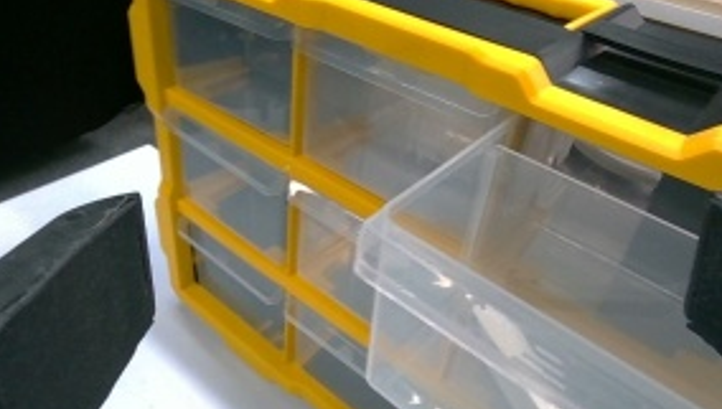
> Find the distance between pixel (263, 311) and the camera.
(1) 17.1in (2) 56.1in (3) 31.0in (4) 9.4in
(1) 17.1in
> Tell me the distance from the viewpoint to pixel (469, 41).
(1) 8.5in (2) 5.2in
(1) 8.5in
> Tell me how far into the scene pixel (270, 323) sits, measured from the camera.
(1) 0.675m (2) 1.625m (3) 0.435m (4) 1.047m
(3) 0.435m
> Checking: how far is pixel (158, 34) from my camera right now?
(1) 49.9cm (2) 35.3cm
(2) 35.3cm
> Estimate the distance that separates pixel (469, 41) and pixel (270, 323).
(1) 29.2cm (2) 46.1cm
(1) 29.2cm
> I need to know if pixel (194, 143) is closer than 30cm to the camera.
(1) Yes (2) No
(2) No
